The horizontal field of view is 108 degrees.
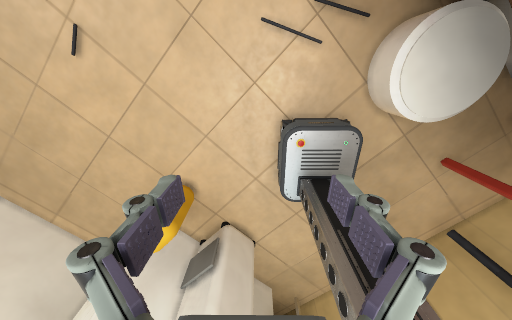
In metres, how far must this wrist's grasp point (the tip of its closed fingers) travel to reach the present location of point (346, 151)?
0.976

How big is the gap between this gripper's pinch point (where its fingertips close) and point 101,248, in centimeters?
9.0

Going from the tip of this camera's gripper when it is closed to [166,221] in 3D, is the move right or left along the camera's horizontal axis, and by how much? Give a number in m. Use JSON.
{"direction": "left", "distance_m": 0.055}

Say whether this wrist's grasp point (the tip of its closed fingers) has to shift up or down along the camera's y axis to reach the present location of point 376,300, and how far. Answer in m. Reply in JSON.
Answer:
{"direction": "down", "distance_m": 0.024}

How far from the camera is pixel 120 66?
3.452 ft

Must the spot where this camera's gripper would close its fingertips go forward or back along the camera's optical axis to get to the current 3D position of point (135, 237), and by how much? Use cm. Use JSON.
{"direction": "back", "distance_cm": 5.2}

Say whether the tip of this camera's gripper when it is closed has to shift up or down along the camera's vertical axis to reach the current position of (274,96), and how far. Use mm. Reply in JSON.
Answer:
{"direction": "up", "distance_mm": 395}

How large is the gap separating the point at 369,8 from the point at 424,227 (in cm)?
163.8

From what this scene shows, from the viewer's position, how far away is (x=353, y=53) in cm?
101.6

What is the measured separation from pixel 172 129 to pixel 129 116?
0.265 meters

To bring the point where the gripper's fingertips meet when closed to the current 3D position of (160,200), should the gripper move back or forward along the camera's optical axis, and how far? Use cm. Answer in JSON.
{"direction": "back", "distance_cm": 2.9}

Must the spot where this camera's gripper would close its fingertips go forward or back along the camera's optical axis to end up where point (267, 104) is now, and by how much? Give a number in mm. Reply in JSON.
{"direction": "forward", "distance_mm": 993}

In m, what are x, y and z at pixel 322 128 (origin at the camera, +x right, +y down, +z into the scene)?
(0.331, -0.157, 0.939)

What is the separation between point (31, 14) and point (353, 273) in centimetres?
182.6

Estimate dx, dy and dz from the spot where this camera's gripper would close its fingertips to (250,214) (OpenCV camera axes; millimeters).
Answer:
(-43, 410, 1349)

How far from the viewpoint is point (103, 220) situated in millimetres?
1527

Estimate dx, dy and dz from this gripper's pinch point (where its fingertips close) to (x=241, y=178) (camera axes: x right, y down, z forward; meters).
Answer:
(-0.104, 0.112, 1.211)

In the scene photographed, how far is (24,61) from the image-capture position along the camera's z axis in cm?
104.6

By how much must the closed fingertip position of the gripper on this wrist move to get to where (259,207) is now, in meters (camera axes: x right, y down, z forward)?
(0.027, 0.347, 1.319)

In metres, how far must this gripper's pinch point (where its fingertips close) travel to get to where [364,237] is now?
0.073
